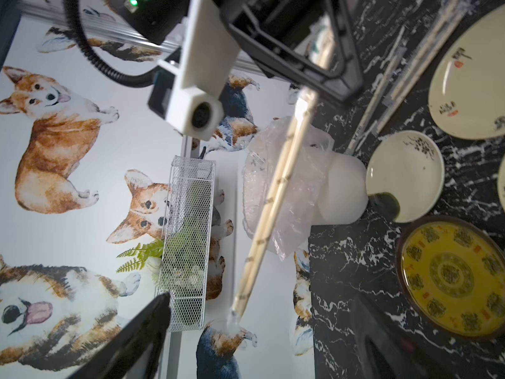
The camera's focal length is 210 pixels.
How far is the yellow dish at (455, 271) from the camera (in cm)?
29.2
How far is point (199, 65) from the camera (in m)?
0.139
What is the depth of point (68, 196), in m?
0.574
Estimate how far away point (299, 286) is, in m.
0.690
